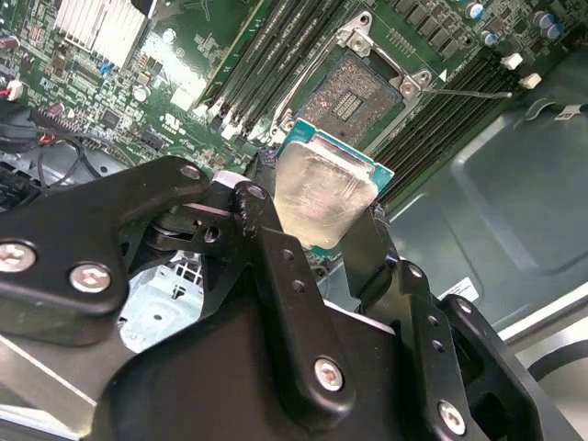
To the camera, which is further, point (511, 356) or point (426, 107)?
point (426, 107)

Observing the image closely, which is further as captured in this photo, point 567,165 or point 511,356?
point 567,165

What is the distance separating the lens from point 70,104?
26.1 cm

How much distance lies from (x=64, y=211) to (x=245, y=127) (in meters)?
0.205

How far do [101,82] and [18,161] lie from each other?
0.091m

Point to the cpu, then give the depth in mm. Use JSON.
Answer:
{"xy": [322, 197], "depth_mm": 147}

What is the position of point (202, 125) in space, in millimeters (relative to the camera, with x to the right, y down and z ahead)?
(-66, -69, 268)

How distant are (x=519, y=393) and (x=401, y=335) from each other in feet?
0.101

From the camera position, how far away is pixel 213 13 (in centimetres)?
22.5

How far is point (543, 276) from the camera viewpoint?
0.176 metres

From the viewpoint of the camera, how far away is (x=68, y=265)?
61 mm

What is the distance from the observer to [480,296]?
0.199m

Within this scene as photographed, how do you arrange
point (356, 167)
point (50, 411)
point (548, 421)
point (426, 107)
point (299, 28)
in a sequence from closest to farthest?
point (50, 411), point (548, 421), point (356, 167), point (299, 28), point (426, 107)

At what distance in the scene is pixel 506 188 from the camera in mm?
226

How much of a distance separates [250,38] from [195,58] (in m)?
0.044

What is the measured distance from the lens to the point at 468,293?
206mm

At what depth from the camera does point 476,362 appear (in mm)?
99

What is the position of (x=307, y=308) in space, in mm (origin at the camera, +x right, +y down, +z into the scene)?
(3, 18, 75)
